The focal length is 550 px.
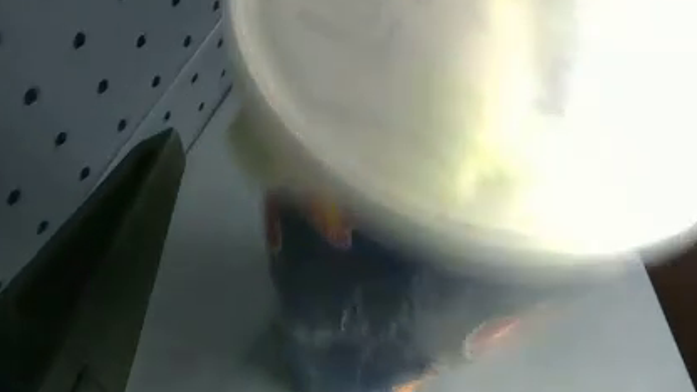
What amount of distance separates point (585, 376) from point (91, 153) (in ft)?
0.761

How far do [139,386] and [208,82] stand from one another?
148mm

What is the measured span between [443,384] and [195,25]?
198 millimetres

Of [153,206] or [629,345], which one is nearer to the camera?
[153,206]

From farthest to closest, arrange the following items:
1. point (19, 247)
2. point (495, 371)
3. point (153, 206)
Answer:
point (495, 371)
point (19, 247)
point (153, 206)

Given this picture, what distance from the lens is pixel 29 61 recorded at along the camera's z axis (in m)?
0.168

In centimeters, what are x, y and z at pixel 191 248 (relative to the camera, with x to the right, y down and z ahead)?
(-7.6, 2.6, 27.1)

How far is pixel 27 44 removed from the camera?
0.165 metres

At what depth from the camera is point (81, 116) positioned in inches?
7.89

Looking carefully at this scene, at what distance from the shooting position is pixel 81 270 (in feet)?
0.280

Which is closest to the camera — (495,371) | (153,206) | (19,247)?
(153,206)

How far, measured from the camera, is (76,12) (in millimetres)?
178

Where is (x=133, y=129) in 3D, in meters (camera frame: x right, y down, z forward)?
(-0.092, -0.028, 0.236)

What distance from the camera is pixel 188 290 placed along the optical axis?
0.261 metres

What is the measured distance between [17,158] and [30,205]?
0.85 inches

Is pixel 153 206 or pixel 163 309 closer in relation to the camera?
pixel 153 206

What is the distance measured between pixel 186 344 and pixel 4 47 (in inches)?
5.73

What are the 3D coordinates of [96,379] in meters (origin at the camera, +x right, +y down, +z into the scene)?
(-0.038, 0.027, 0.084)

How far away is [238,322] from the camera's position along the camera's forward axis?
25.6cm

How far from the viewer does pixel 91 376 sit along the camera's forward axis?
83 millimetres

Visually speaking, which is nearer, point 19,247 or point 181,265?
point 19,247

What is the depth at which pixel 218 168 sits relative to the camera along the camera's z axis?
0.293m

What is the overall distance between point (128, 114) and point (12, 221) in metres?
0.062
